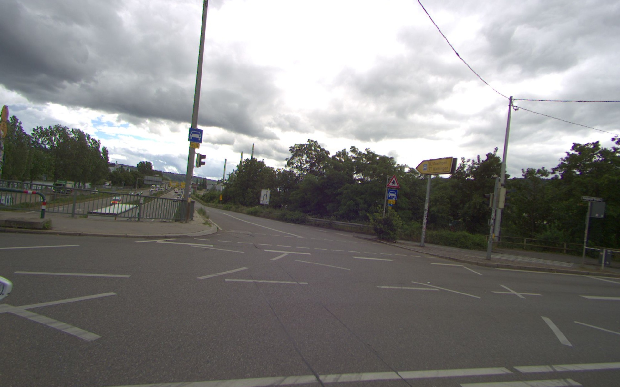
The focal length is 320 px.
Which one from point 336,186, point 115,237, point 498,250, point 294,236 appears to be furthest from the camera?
point 336,186

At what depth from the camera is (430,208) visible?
2798 centimetres

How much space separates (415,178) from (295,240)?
2403 centimetres

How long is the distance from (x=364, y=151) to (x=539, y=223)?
18805mm

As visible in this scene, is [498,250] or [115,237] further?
[498,250]

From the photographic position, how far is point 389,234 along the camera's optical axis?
61.3ft

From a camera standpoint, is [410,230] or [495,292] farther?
[410,230]

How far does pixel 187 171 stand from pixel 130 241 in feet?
29.0

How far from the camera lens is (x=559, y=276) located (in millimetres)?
11811

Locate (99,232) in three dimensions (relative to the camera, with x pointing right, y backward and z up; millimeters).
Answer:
(-6045, -9115, -836)

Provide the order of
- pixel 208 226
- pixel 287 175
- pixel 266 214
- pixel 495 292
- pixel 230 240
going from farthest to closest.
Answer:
pixel 287 175 > pixel 266 214 > pixel 208 226 > pixel 230 240 > pixel 495 292

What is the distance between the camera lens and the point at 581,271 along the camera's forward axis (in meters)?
13.8

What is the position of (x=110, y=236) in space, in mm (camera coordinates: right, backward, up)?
(-5571, -8835, -908)

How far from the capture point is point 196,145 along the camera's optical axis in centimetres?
1440

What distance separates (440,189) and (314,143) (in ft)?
71.5

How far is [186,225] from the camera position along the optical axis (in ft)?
43.5

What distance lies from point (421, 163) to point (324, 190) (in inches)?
677

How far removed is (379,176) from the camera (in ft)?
96.8

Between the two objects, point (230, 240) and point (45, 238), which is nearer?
point (45, 238)

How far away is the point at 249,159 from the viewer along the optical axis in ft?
231

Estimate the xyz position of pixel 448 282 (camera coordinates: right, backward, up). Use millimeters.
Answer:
(3437, -7987, -1926)

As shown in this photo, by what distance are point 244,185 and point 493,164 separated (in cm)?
5362

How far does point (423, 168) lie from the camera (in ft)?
60.7
